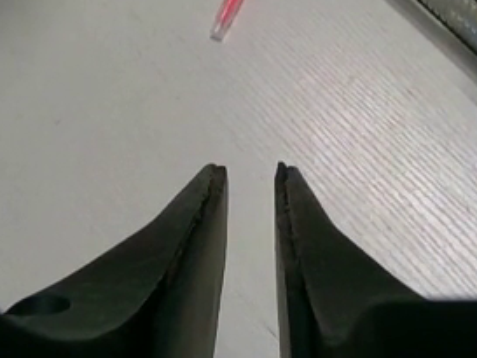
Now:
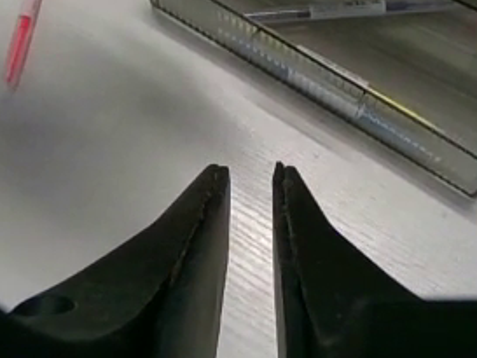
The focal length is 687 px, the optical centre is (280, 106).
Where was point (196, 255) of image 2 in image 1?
on the gripper
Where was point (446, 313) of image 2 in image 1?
on the gripper
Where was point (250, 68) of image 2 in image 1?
[474, 60]
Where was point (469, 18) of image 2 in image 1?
out of view
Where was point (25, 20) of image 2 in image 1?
out of view
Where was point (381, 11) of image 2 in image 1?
out of view
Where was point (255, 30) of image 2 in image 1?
out of view
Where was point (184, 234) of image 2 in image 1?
on the gripper
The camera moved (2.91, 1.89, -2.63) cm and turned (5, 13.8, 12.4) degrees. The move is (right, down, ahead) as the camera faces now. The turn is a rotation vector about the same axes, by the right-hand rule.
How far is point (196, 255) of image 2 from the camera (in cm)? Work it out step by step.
In image 1: it moves with the camera, so can't triangulate
Depth by eye ≈ 9.7 cm
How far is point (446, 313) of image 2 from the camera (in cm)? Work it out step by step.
In image 1: it moves with the camera, so can't triangulate
Depth by eye ≈ 3.5 cm
